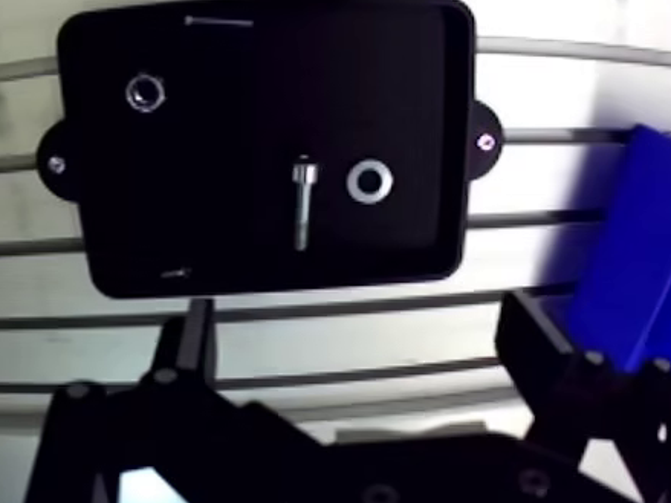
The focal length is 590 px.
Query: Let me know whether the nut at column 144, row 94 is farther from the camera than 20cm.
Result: Yep
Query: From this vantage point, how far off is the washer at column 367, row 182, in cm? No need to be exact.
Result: The depth is 30cm.
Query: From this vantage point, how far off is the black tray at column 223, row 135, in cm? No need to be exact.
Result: Approximately 28cm.
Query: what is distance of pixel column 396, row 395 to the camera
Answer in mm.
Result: Pixel column 396, row 395 sits about 376mm away.
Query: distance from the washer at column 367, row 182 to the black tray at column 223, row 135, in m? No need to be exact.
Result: Somewhere around 0.08m.
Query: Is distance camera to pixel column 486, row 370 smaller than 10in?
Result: Nope
